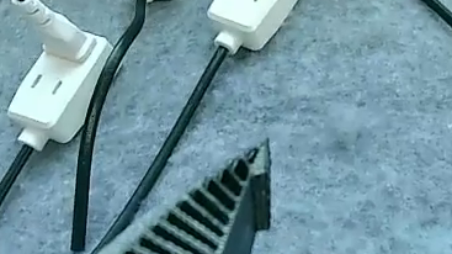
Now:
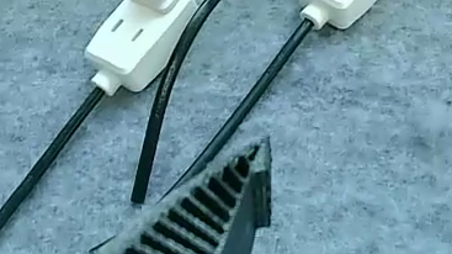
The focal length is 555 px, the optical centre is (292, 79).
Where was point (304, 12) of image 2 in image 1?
[218, 40]
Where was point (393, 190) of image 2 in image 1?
[320, 196]
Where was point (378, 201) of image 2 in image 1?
[307, 209]
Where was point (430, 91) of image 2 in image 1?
[344, 96]
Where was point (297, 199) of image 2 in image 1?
hidden
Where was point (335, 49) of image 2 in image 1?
[252, 71]
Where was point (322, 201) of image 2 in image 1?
hidden
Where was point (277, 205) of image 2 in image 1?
hidden
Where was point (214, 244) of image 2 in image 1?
on the gripper
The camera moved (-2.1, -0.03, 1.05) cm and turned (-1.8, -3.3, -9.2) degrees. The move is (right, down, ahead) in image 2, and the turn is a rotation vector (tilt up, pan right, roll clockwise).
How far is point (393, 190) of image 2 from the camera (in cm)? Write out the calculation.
In image 1: (320, 196)
Lens distortion: small
Corrected for the turn = (320, 196) rotated by (1.8, 3.3, 9.2) degrees = (334, 184)
Disparity in x = 334 − 393 = -59 px
Pixels from centre = 334 − 292 = 42 px
Depth = (focal length × move right − pixels from centre × move ahead) / disparity = (555 × (-2.1) − 42 × 1.05) / (-59) = (-1165.5 − 44.1) / (-59) = -1209.6 / (-59) = 20.5 cm
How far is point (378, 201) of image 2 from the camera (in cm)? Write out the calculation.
In image 1: (307, 209)
Lens distortion: small
Corrected for the turn = (307, 209) rotated by (1.8, 3.3, 9.2) degrees = (319, 194)
Disparity in x = 319 − 378 = -59 px
Pixels from centre = 319 − 292 = 27 px
Depth = (focal length × move right − pixels from centre × move ahead) / disparity = (555 × (-2.1) − 27 × 1.05) / (-59) = (-1165.5 − 28.35) / (-59) = -1193.85 / (-59) = 20.2 cm
